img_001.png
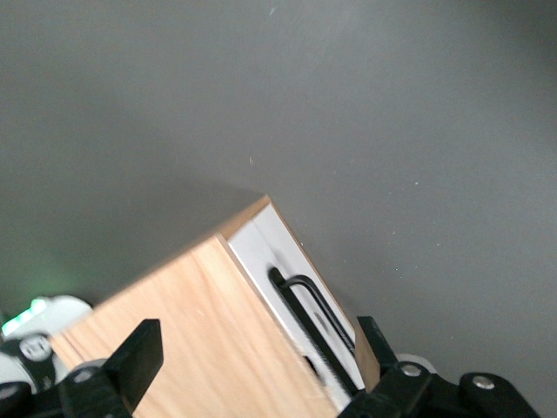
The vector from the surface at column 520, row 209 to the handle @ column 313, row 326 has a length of 32.1 centimeters.
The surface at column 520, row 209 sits 44.7 centimeters from the camera.
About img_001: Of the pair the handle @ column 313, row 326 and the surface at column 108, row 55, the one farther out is the surface at column 108, row 55.
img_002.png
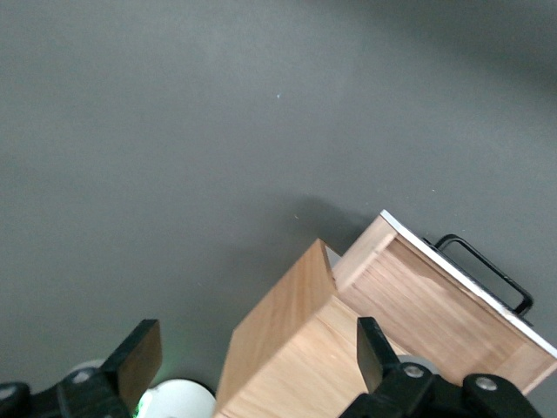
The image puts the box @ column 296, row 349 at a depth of 42.7 centimeters.
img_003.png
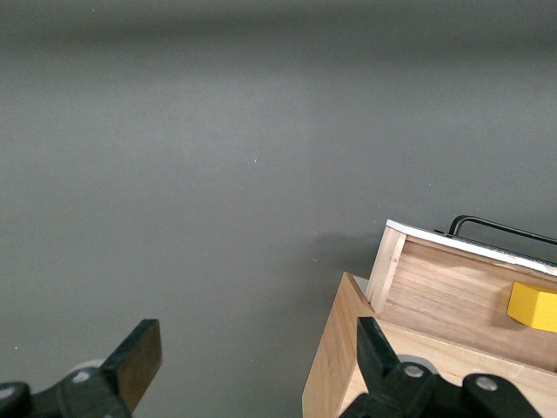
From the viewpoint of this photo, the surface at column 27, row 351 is 64.1 centimeters away.
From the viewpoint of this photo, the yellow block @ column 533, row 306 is 43.7 centimeters away.
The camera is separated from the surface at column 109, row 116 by 58.4 centimeters.
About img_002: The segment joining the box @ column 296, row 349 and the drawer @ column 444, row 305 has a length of 23.8 centimeters.
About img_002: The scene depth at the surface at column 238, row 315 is 65.6 centimeters.
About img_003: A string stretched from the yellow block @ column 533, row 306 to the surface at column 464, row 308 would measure 8.1 centimeters.
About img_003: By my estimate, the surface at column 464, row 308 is 48.2 centimeters from the camera.
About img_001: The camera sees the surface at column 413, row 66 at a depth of 43.1 centimeters.
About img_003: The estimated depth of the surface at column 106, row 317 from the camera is 62.9 centimeters.
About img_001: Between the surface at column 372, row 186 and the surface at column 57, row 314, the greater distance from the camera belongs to the surface at column 57, row 314.
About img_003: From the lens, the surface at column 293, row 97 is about 57.2 centimeters away.
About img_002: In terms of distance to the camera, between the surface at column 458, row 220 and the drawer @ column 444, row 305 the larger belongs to the surface at column 458, row 220.
